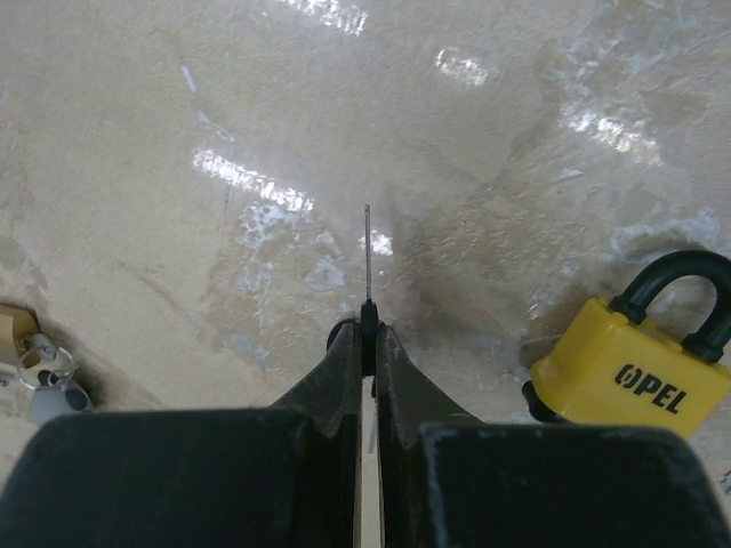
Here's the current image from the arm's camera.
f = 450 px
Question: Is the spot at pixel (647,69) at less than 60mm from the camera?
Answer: no

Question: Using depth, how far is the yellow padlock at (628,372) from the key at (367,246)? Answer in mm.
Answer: 94

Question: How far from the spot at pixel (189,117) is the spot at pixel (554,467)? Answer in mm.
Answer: 176

